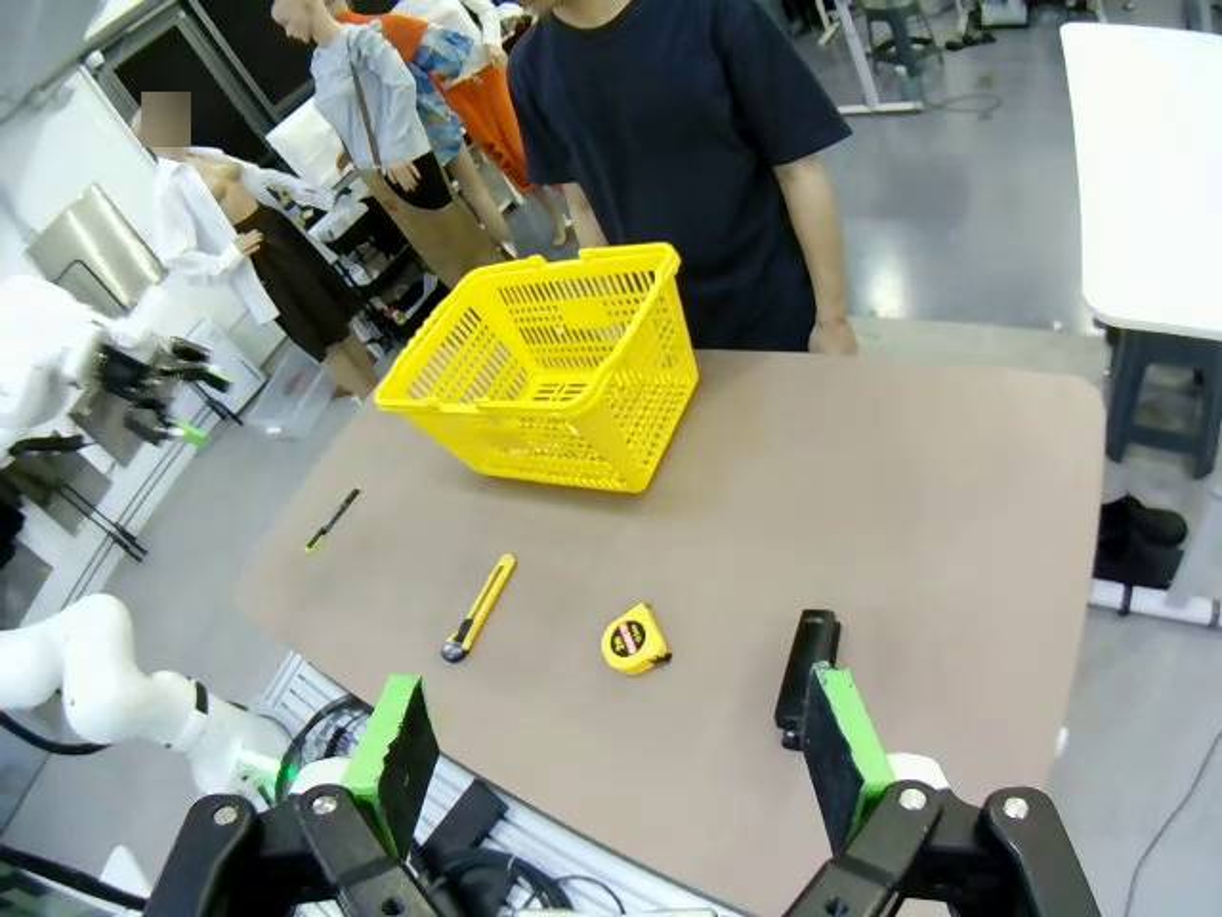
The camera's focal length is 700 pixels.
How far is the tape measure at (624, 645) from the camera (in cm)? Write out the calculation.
Physical size ≈ 6.0 cm
Edge pixels: (604, 656), (659, 629)
Size in pixels = √((659 - 604)² + (656 - 629)²) = 61 px
Depth = focal length · physical size / size in pixels = 700 · 6.0 / 61 = 68.9 cm
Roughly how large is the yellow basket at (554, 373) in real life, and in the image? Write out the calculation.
Physical size ≈ 38.2 cm
Edge pixels: (394, 368), (695, 368)
Size in pixels = 695 - 394 = 301 px
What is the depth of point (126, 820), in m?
2.085
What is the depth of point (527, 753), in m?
0.648
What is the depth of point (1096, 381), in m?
1.566
